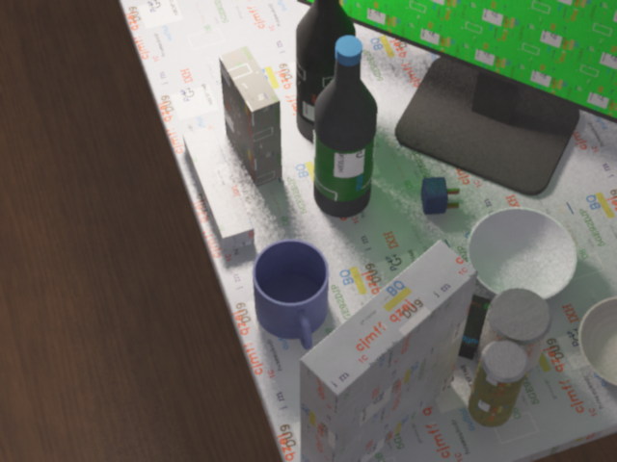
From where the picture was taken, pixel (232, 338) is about 7.7 feet away.
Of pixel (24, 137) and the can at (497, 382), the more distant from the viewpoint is pixel (24, 137).
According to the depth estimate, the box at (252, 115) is 4.9 feet from the camera.
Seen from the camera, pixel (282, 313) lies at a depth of 4.8 feet.
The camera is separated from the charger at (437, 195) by 5.2 feet.
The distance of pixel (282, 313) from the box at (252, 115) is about 0.8 feet.
